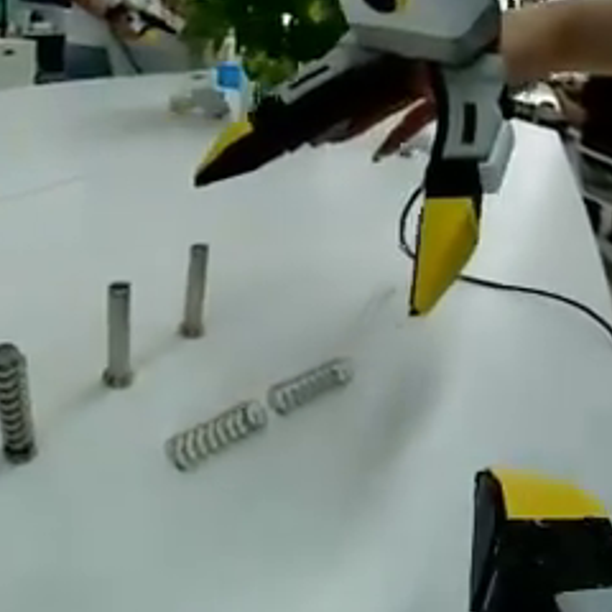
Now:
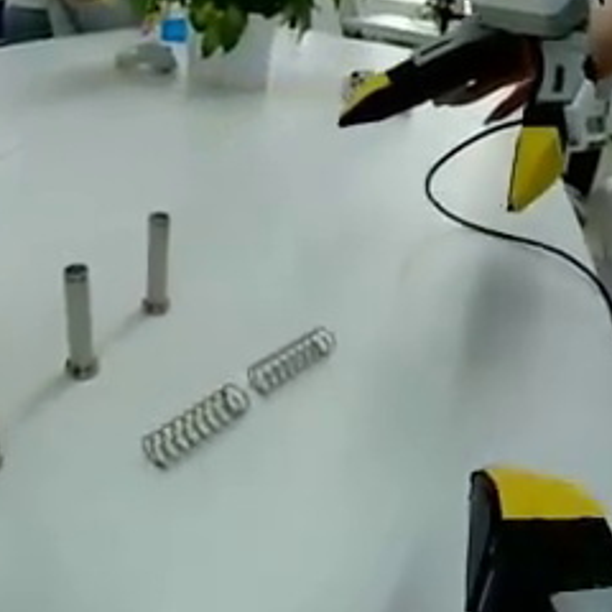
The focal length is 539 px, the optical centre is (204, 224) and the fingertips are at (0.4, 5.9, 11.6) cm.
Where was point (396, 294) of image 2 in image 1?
[415, 333]
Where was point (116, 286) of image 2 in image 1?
[155, 308]
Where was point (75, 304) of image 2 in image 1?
[116, 319]
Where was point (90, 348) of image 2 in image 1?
[127, 360]
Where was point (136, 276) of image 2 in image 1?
[175, 302]
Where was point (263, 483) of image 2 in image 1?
[275, 490]
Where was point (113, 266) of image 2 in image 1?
[154, 291]
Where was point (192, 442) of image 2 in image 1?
[213, 449]
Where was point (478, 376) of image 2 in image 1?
[487, 411]
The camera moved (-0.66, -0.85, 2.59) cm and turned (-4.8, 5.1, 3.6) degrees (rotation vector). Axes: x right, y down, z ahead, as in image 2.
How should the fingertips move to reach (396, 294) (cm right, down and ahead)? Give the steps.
In image 1: (415, 333)
Lens distortion: too large to triangulate
Estimated depth: about 33.3 cm
Right of the camera: about 12.5 cm
Down from the camera: about 4.5 cm
Offset = (right, down, depth) - fingertips = (12.5, 4.5, 33.3) - (0.4, 5.9, 11.6) = (12.1, -1.4, 21.7) cm
Between the fingers? no
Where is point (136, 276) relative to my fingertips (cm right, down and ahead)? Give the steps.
In image 1: (175, 302)
Lens distortion: small
Corrected for the turn = (175, 302) rotated by (4.8, -5.1, -3.6) degrees = (131, 260)
Parallax in y = 260 - 276 = -16 px
Pixels from centre = 260 - 224 = 36 px
Depth = (focal length * move down - pixels from centre * move ahead) / parallax = (539 * (-0.85) - 36 * 2.59) / (-16) = (-458.15 - 93.24) / (-16) = -551.39 / (-16) = 34.5 cm
Right of the camera = (x - centre x) * depth / focal length = (136 - 204) * 34.5 / 539 = -4.4 cm
Down from the camera = (y - centre y) * depth / focal length = (276 - 224) * 34.5 / 539 = 3.3 cm
Offset = (right, down, depth) - fingertips = (-4.4, 3.3, 34.5) - (0.4, 5.9, 11.6) = (-4.8, -2.6, 22.9) cm
Between the fingers? no
